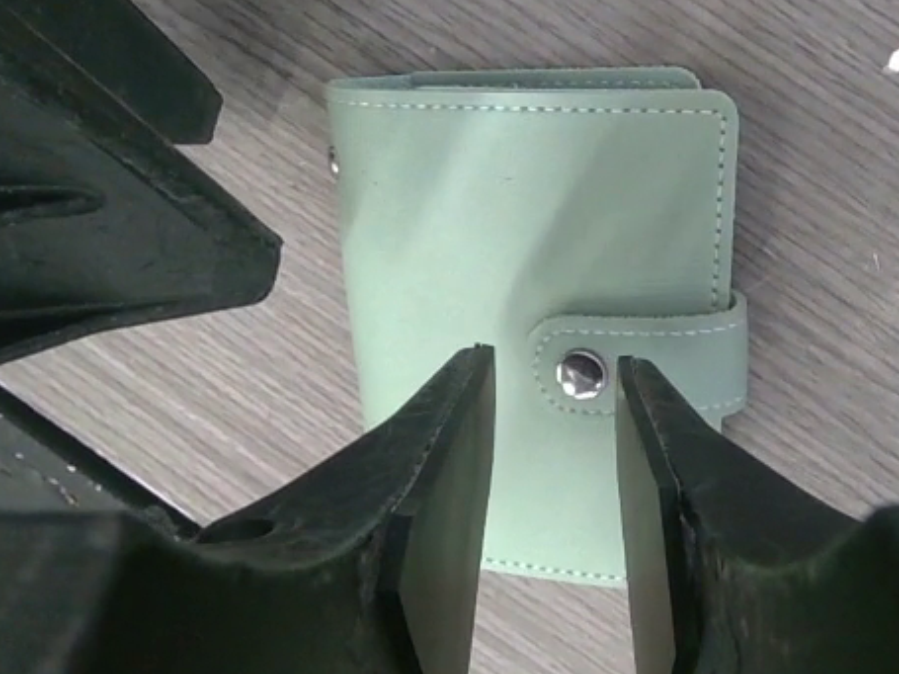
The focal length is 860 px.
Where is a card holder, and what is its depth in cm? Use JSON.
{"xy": [532, 182], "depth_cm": 15.6}
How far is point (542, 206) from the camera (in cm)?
15.7
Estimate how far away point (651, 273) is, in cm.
15.7
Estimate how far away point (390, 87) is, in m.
0.16
